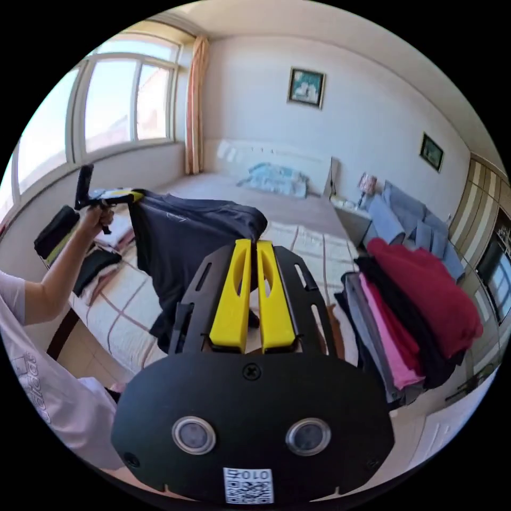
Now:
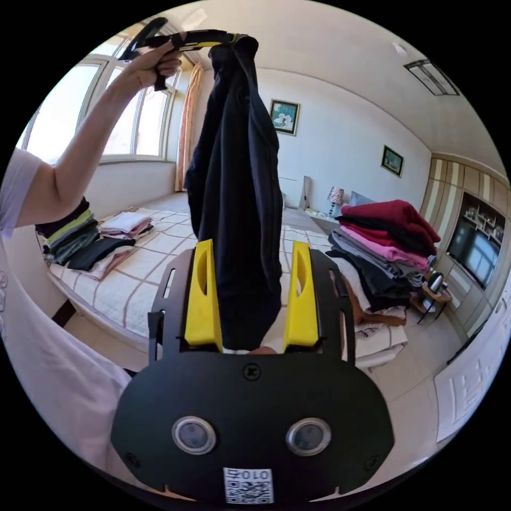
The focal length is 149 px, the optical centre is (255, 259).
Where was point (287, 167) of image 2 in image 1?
[310, 145]
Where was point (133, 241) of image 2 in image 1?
[119, 257]
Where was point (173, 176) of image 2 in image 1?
[182, 157]
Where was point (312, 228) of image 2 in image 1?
[332, 228]
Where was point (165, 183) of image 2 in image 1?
[175, 166]
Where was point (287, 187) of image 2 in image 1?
[311, 169]
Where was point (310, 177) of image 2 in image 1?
[338, 159]
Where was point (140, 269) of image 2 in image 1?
[121, 295]
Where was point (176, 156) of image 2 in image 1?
[184, 135]
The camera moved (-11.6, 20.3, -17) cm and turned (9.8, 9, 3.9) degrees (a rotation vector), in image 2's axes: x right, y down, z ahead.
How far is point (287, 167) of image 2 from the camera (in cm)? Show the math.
Match in image 1: (310, 145)
Lens distortion: too large to triangulate
Depth by eye ≈ 200.5 cm
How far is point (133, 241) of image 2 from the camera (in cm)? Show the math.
Match in image 1: (119, 257)
Lens distortion: too large to triangulate
Depth by eye ≈ 57.7 cm
